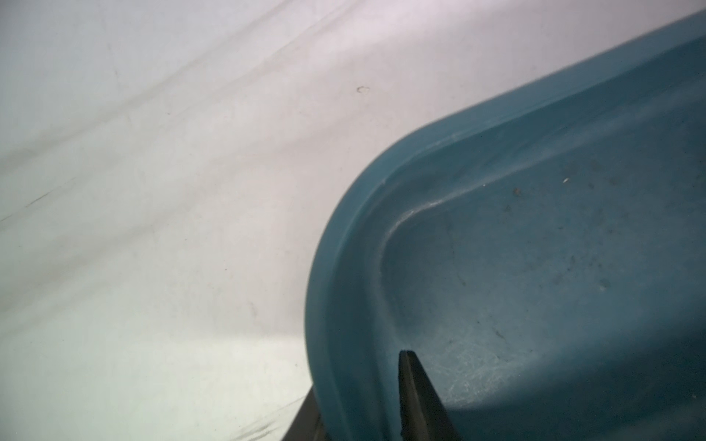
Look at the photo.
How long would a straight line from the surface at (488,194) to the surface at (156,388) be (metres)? about 0.180 m
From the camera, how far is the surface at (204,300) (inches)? about 4.9 in
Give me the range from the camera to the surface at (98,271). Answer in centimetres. about 12.5 cm
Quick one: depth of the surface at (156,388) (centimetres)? about 12.5 cm
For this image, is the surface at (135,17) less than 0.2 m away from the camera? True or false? true
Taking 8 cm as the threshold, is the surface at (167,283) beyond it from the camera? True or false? true
